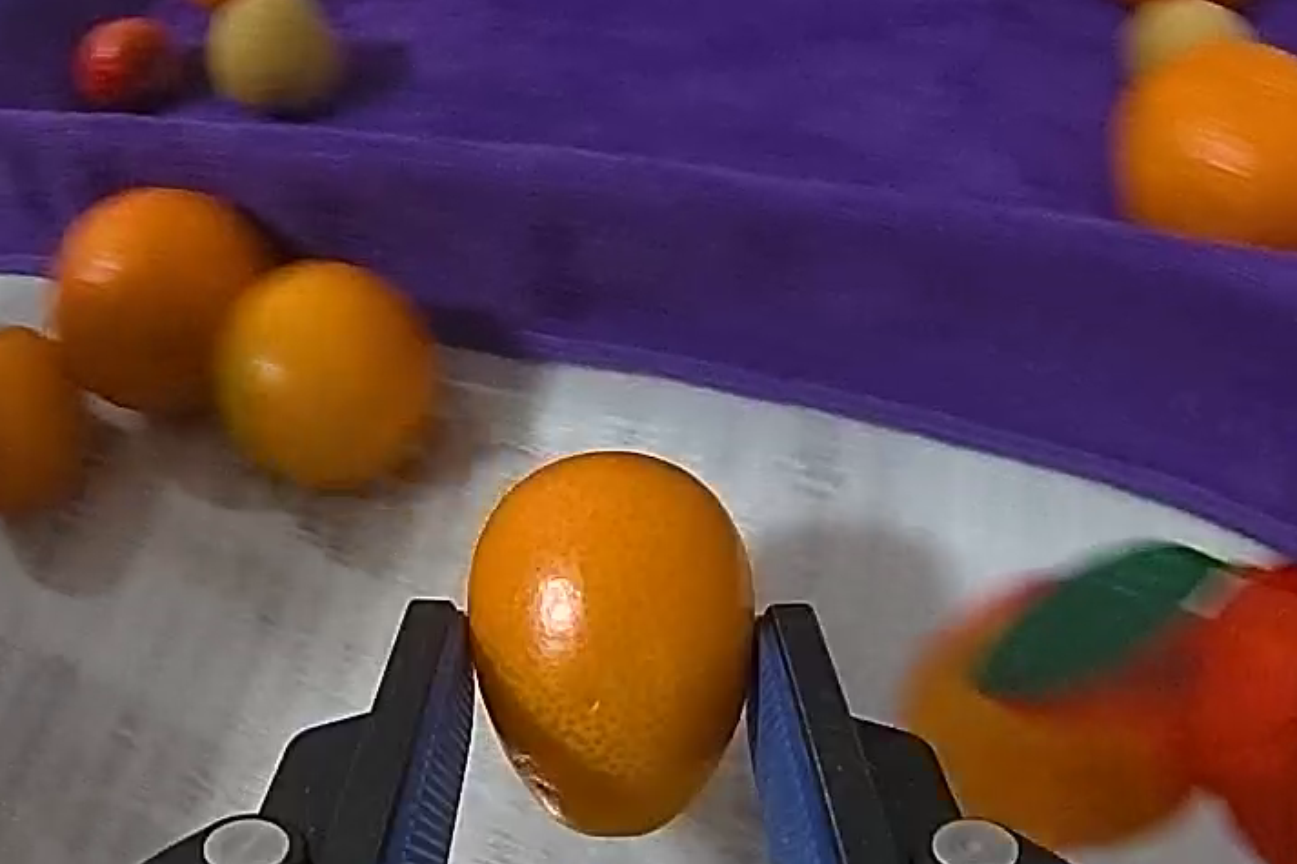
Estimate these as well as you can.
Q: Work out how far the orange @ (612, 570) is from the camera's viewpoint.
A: 11.0 centimetres from the camera.
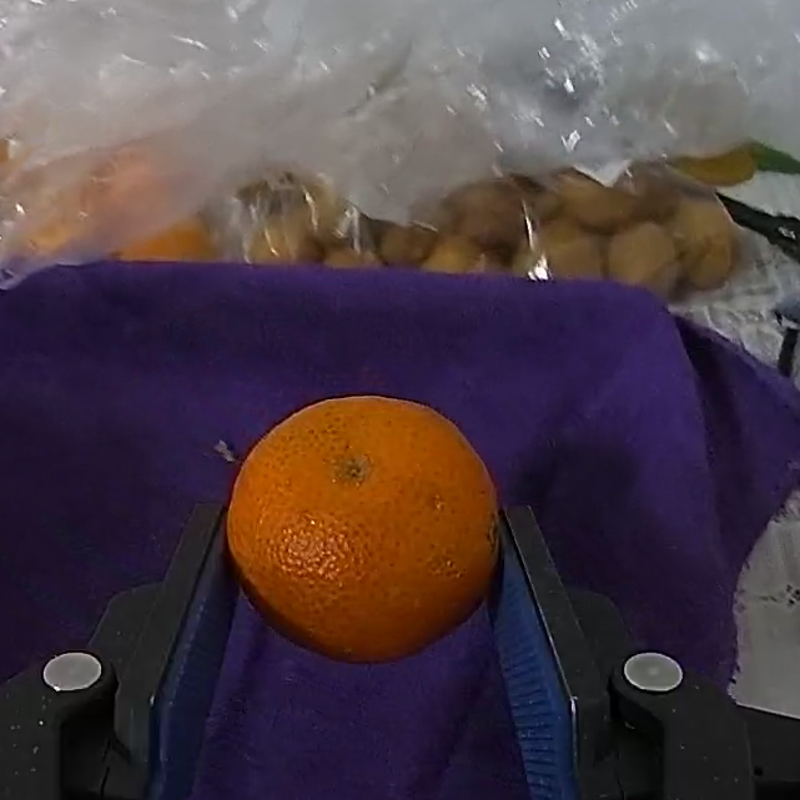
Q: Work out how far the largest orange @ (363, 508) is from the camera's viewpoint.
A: 9.8 centimetres from the camera.
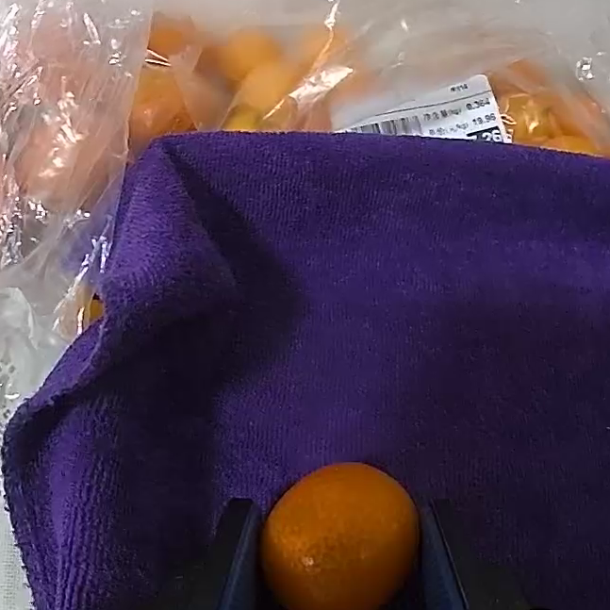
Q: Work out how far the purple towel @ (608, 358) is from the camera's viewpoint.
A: 16.6 centimetres from the camera.
